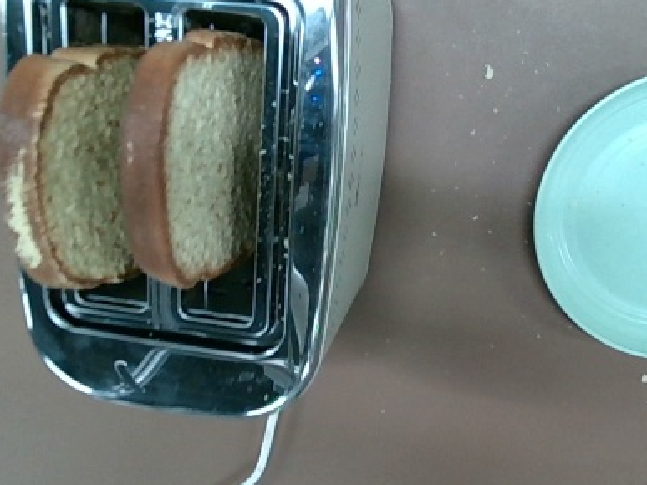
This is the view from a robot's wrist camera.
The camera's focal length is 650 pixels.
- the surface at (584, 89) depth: 42.0cm
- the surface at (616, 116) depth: 40.7cm
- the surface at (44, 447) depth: 58.8cm
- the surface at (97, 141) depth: 29.6cm
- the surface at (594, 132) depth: 41.2cm
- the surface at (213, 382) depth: 32.4cm
